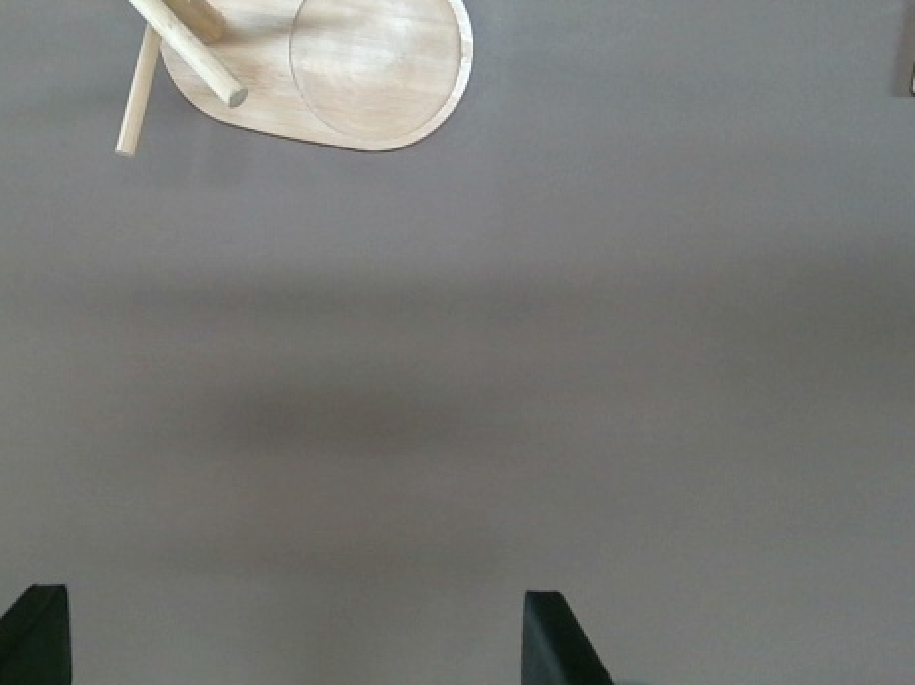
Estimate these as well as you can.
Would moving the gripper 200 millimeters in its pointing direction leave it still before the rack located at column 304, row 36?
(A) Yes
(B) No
A
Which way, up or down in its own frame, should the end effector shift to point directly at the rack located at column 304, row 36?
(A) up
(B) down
A
